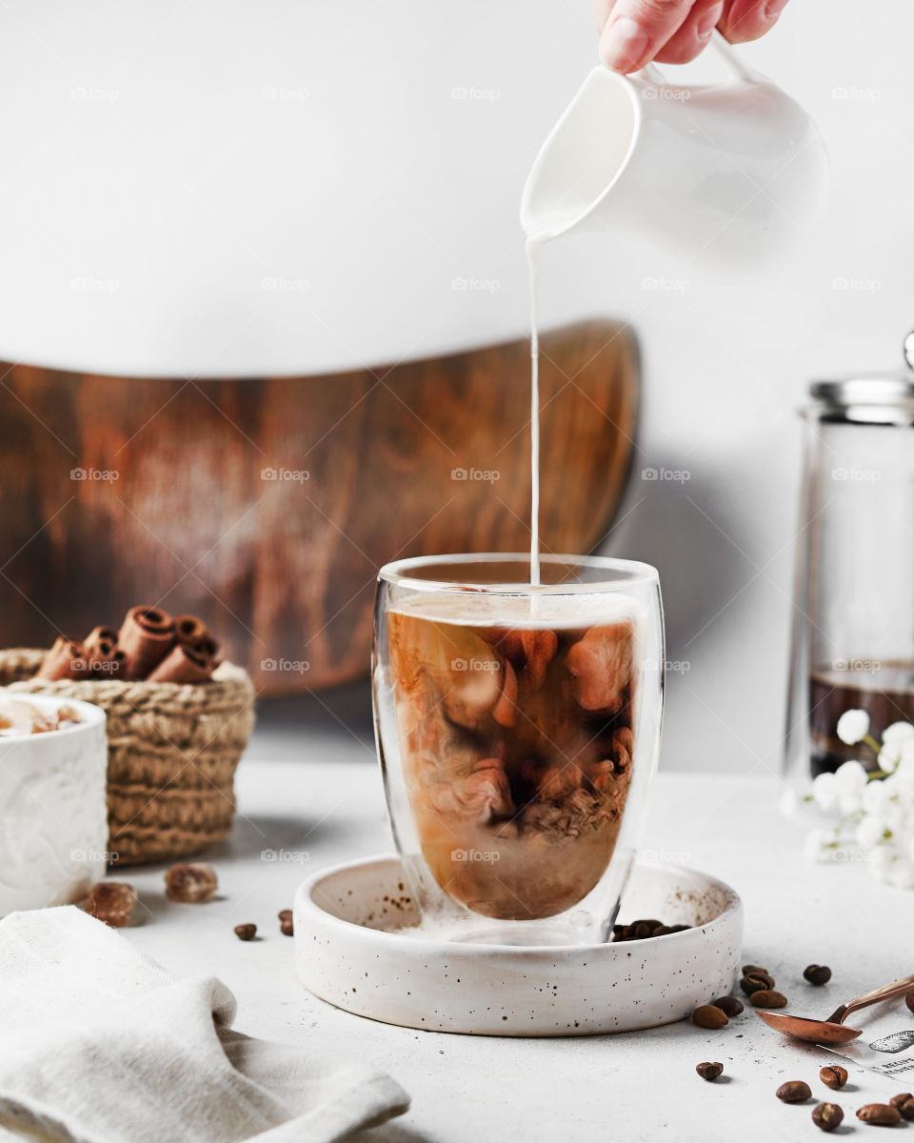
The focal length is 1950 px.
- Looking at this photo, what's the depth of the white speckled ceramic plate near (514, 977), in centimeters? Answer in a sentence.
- The camera sees the white speckled ceramic plate near (514, 977) at a depth of 56.4cm.
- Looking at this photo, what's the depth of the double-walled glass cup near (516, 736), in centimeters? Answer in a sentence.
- The camera sees the double-walled glass cup near (516, 736) at a depth of 58.7cm.
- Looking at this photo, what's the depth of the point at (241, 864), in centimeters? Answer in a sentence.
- The camera sees the point at (241, 864) at a depth of 74.3cm.
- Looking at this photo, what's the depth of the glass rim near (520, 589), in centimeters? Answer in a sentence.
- The camera sees the glass rim near (520, 589) at a depth of 58.1cm.
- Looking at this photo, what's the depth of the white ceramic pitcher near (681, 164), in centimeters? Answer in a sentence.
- The camera sees the white ceramic pitcher near (681, 164) at a depth of 62.3cm.
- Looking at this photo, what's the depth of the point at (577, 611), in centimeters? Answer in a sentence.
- The camera sees the point at (577, 611) at a depth of 59.3cm.
